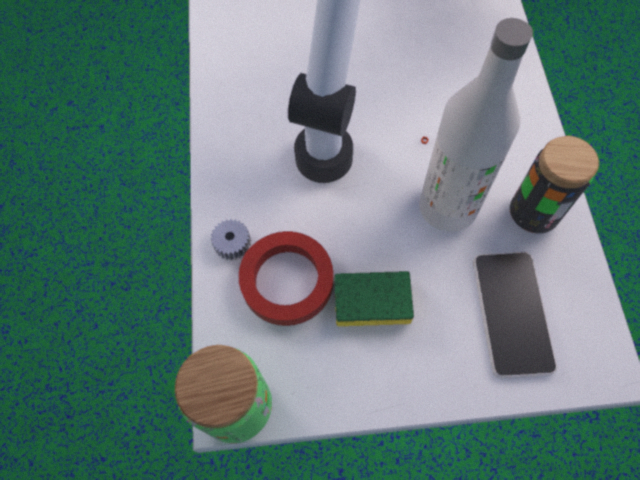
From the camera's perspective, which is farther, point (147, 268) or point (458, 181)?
point (147, 268)

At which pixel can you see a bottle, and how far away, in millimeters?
(475, 134), 555 millimeters

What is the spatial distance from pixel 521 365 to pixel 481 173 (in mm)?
223

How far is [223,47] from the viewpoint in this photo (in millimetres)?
867

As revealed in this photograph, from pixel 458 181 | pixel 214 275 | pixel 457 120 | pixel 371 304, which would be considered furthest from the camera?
pixel 214 275

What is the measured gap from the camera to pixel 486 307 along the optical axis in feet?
2.238

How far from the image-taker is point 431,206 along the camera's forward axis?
702 mm

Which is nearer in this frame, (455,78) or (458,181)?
(458,181)

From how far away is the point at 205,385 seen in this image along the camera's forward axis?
1.770ft

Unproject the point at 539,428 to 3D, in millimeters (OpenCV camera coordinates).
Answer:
(566, 486, 1505)

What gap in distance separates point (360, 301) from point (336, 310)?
0.030 metres

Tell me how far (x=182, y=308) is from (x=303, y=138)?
1.035 meters

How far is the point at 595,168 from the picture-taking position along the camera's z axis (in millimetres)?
618

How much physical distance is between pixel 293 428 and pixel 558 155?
412 mm

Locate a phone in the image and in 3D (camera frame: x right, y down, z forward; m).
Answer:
(514,316), at (0.225, 0.089, 0.677)

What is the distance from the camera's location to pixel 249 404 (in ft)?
1.748

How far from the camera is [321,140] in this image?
0.702m

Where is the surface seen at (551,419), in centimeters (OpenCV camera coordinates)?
(60.0, 46.5, 151.4)

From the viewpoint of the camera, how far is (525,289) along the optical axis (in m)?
0.690
